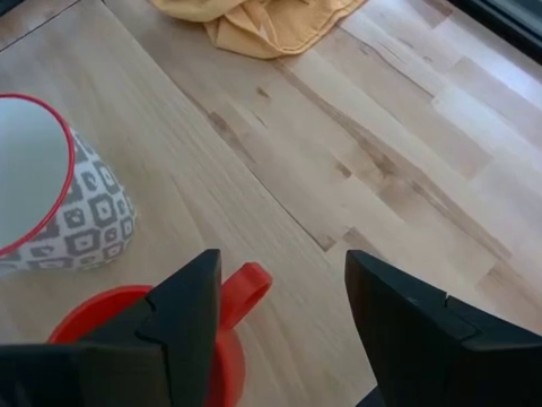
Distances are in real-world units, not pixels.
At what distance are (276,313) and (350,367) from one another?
5.7 cm

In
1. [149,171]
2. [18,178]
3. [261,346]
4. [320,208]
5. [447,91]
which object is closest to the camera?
[18,178]

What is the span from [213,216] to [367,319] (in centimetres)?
18.8

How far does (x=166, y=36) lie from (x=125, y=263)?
14.40 inches

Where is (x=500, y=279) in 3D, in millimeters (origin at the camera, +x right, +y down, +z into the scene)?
(238, 79, 387)

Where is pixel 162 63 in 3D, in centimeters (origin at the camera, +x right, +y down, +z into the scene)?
(-14.6, -18.7, 48.6)

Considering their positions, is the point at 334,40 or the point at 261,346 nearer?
the point at 261,346

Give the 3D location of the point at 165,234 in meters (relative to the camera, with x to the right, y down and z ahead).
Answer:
(-0.077, 0.023, 0.265)

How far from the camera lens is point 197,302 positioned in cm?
7.3

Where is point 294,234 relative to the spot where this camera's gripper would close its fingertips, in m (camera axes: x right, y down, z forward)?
(0.009, 0.004, 0.152)

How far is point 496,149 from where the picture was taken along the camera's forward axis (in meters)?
0.43

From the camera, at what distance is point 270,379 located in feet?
0.77

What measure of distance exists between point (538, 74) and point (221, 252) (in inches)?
17.99

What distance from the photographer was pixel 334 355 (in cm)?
23.6

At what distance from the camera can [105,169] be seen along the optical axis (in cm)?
21.2

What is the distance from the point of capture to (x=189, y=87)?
0.47 m

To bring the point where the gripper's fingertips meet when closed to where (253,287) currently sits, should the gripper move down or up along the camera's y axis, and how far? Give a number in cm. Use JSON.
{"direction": "down", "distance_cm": 2.2}

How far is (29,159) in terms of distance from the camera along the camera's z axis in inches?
7.10

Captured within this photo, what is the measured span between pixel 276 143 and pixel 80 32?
23.1 cm

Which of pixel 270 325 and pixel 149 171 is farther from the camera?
pixel 149 171

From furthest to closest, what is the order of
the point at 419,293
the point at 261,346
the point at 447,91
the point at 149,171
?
the point at 447,91 > the point at 149,171 > the point at 261,346 > the point at 419,293

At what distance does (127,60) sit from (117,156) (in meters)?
0.09

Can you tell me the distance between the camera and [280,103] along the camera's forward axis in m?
0.46

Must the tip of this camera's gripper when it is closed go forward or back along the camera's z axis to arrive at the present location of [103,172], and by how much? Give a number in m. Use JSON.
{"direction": "forward", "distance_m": 0.096}

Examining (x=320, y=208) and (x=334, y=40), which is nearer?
(x=320, y=208)

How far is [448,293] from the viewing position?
0.39 meters

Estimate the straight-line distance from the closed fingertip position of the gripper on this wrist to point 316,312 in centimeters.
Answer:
14.7
